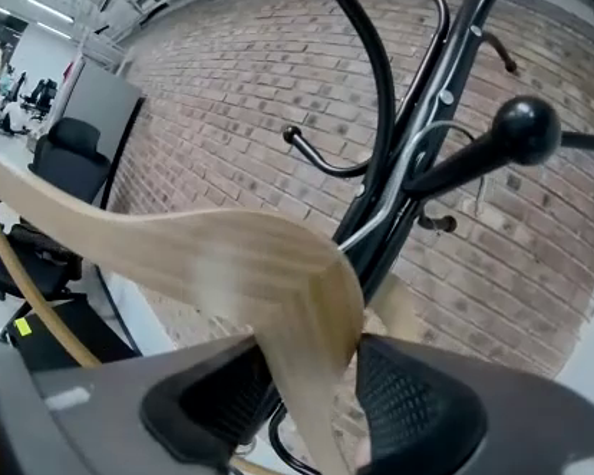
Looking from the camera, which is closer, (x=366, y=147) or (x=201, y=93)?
(x=366, y=147)

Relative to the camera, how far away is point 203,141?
2.979 ft

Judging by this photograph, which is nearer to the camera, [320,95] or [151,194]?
[320,95]

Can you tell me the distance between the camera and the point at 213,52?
37.72 inches

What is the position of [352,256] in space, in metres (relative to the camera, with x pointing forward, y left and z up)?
(0.169, -0.044, -0.015)

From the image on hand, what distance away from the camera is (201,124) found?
92.6 centimetres

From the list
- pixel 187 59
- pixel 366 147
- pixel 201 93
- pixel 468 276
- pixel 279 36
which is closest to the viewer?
pixel 468 276

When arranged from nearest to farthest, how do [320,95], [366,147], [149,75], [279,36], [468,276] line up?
[468,276], [366,147], [320,95], [279,36], [149,75]

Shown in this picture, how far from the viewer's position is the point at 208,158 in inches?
34.70

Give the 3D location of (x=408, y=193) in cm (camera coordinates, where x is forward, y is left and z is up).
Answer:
(15.2, -8.6, 3.4)

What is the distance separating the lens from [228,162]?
2.693ft

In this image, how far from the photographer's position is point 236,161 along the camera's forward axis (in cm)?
80.5

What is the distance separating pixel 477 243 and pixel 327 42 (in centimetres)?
85.6

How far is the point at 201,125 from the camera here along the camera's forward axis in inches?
36.43

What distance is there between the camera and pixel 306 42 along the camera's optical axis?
68.4 cm

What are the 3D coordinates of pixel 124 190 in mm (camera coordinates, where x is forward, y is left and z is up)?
(1318, 1241, 326)

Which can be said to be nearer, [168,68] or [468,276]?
[468,276]

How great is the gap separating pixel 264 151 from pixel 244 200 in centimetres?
19.1

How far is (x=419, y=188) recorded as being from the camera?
4.89 inches

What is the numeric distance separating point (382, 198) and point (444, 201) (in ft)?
1.45

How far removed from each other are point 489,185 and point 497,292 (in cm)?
27.0

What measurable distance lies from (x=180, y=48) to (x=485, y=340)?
7.391 feet

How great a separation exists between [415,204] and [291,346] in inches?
5.37
